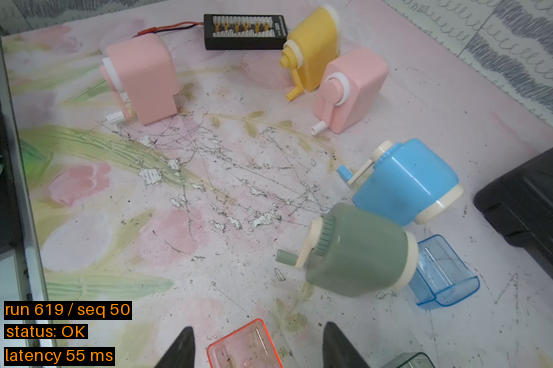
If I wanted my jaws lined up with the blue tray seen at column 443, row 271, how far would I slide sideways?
20.2 cm right
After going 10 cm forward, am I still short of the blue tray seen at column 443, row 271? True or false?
True
